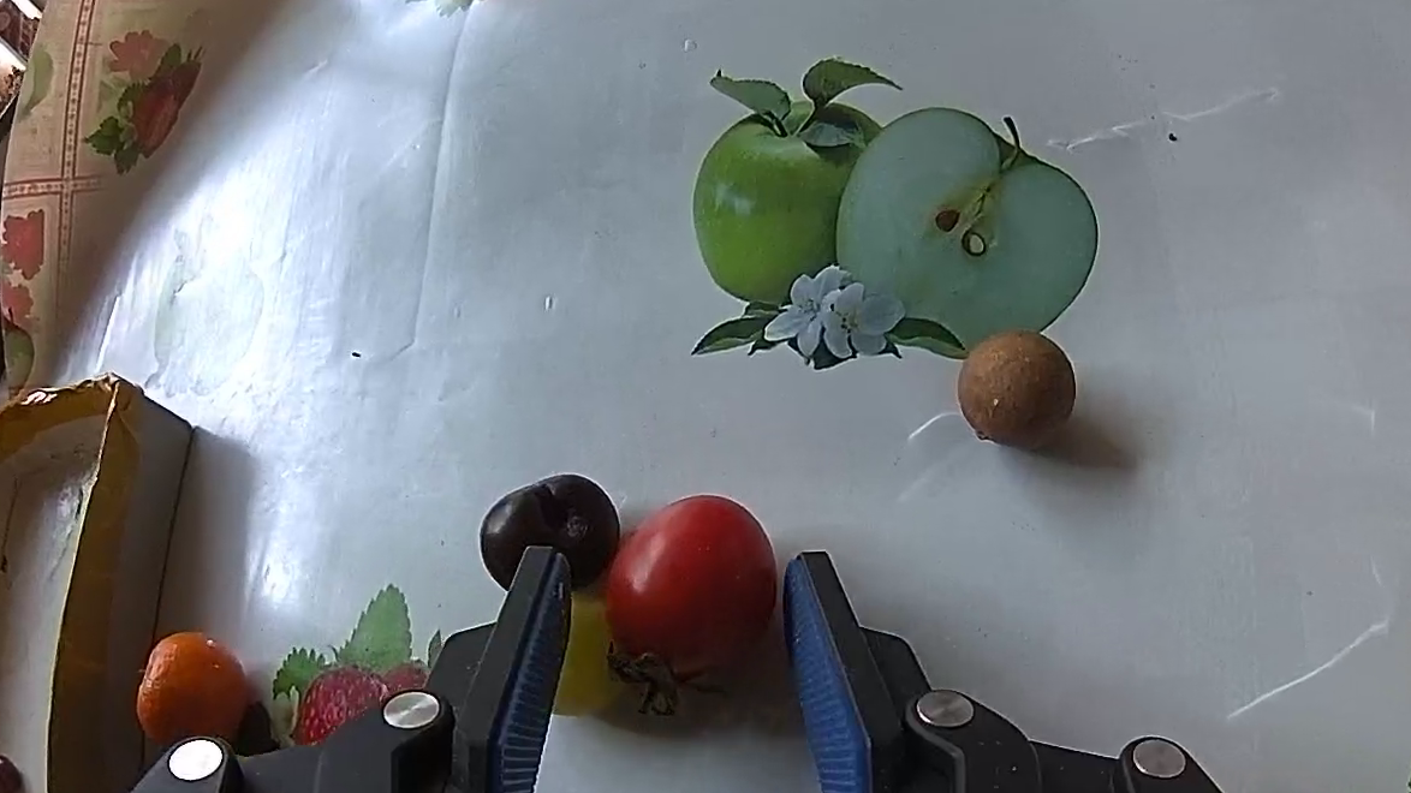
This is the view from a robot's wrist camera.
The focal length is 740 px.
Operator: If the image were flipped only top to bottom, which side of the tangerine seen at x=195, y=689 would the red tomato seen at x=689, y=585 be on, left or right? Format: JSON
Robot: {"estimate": "right"}
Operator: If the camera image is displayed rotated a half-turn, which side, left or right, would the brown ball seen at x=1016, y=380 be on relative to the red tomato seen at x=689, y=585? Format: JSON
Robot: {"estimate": "left"}
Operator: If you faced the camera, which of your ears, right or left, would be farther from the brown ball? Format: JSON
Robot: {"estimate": "right"}
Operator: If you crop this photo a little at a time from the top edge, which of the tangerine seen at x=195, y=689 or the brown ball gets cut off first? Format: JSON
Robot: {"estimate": "the brown ball"}
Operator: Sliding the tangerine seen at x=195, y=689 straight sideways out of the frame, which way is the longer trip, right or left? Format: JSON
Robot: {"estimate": "right"}
